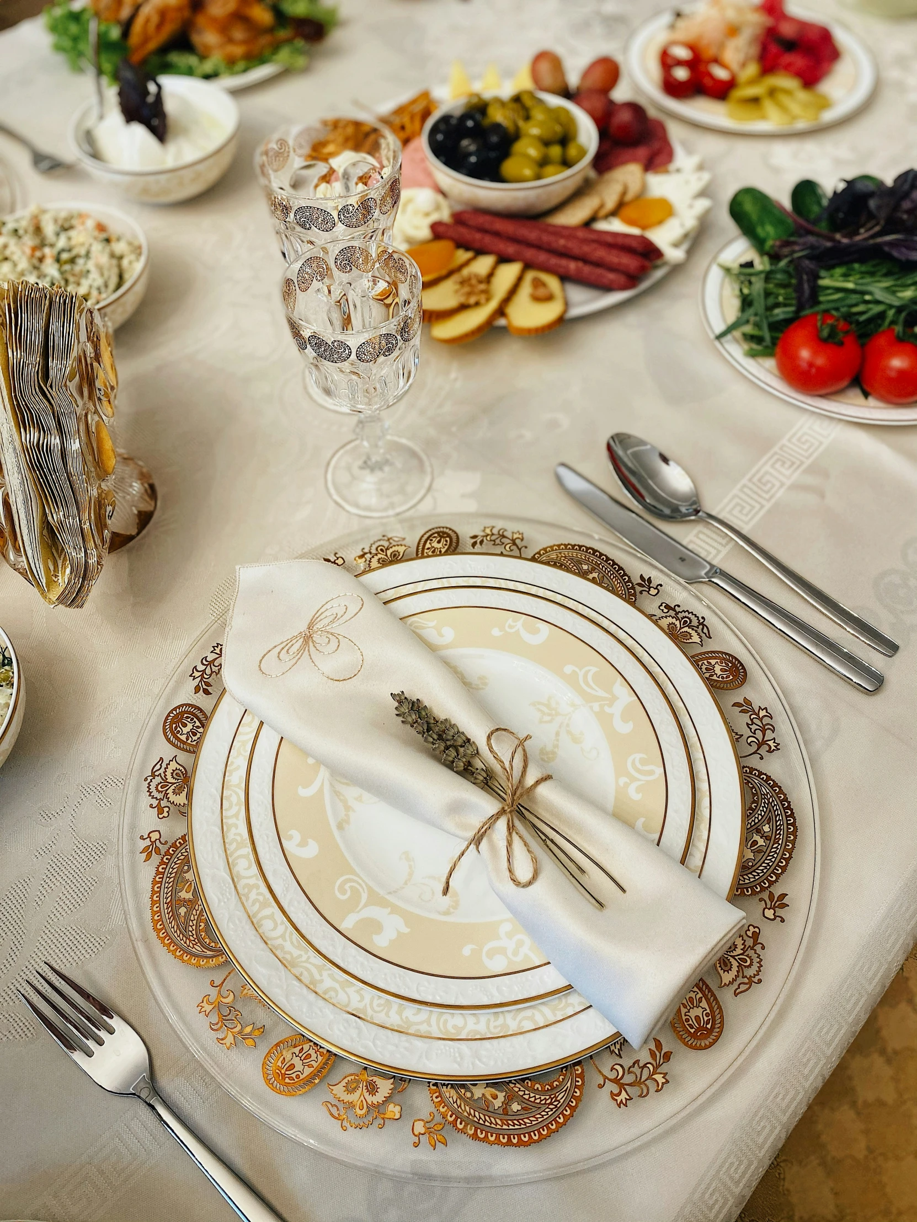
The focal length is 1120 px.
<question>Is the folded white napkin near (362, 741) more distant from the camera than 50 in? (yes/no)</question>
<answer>No.</answer>
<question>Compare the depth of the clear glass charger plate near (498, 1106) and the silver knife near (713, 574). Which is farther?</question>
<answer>The silver knife.</answer>
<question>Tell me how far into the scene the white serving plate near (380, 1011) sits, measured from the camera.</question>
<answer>50.8 cm.</answer>
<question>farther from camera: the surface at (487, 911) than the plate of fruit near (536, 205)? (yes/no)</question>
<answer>No.</answer>
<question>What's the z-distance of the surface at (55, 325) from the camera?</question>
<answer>61.5 cm.</answer>
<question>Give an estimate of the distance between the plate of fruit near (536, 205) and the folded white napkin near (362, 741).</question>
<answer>47.2 cm.</answer>
